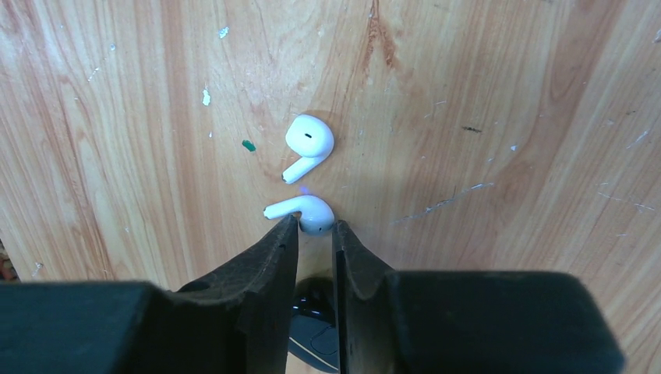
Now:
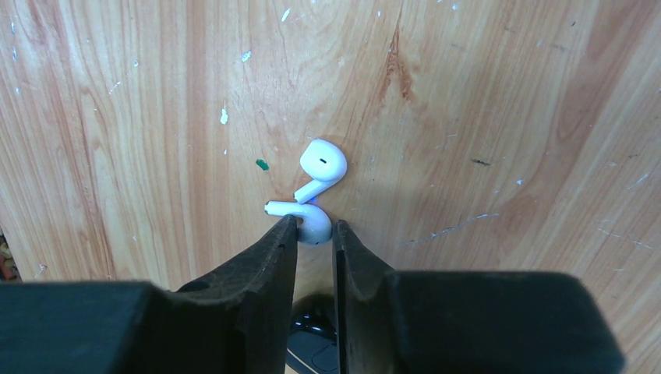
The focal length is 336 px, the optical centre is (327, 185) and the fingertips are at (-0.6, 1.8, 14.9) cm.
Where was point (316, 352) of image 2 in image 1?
[314, 335]
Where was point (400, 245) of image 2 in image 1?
[394, 221]
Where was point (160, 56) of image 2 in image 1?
[136, 38]
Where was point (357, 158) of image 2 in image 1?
[344, 133]
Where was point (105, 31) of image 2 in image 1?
[79, 15]
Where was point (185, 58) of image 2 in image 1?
[162, 38]
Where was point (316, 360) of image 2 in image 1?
[314, 343]
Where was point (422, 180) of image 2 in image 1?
[412, 152]
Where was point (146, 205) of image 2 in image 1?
[136, 195]
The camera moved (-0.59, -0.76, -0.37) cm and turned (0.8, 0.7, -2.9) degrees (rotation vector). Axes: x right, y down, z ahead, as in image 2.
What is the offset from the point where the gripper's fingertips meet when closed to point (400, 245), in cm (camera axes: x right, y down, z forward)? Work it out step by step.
Match in image 1: (394, 221)
Lens distortion: small
Without the rotation = (394, 221) rotated by (-0.8, -0.7, 2.9) degrees = (388, 229)
Shift in y = 229 - 245 = -16 px
Pixels from centre = 229 - 185 = 44 px
Depth = (focal length * move down - pixels from centre * move ahead) / shift = (336 * (-0.76) - 44 * (-0.37)) / (-16) = (-255.36 - (-16.28)) / (-16) = -239.08 / (-16) = 14.9 cm
Right of the camera = (x - centre x) * depth / focal length = (400 - 327) * 14.9 / 336 = 3.2 cm
Down from the camera = (y - centre y) * depth / focal length = (245 - 185) * 14.9 / 336 = 2.7 cm
From the fingertips = (right, down, depth) - fingertips = (3.2, 2.7, 14.9) - (-0.6, 1.8, 14.9) = (3.8, 0.9, 0.0) cm
Would the fingertips close on that exact spot? maybe
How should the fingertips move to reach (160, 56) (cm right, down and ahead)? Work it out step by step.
Match in image 1: (136, 38)
Lens distortion: small
Without the rotation = (136, 38) rotated by (-0.8, -0.7, 2.9) degrees = (139, 33)
Shift in y = 33 - 56 = -23 px
Pixels from centre = 33 - 185 = -152 px
Depth = (focal length * move down - pixels from centre * move ahead) / shift = (336 * (-0.76) - (-152) * (-0.37)) / (-23) = (-255.36 - 56.24) / (-23) = -311.6 / (-23) = 13.5 cm
Right of the camera = (x - centre x) * depth / focal length = (160 - 327) * 13.5 / 336 = -6.7 cm
Down from the camera = (y - centre y) * depth / focal length = (56 - 185) * 13.5 / 336 = -5.2 cm
From the fingertips = (right, down, depth) - fingertips = (-6.7, -5.2, 13.5) - (-0.6, 1.8, 14.9) = (-6.1, -7.0, -1.4) cm
Would the fingertips close on that exact spot? no
